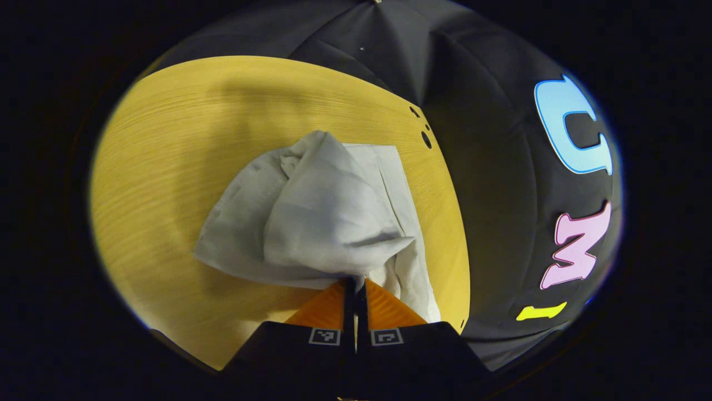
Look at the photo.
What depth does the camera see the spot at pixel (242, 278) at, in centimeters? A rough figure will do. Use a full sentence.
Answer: The distance between the lens and the spot at pixel (242, 278) is 8 cm.
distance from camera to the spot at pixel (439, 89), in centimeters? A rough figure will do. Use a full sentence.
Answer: The spot at pixel (439, 89) sits 41 cm from the camera.
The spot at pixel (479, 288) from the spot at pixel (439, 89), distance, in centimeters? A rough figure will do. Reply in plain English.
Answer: Straight-line distance, the spot at pixel (479, 288) to the spot at pixel (439, 89): 76 cm.
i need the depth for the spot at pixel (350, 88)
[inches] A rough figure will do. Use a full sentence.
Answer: The distance from the camera to the spot at pixel (350, 88) is 9 in.
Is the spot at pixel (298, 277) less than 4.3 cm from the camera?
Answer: Nope
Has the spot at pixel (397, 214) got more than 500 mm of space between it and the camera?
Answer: Nope
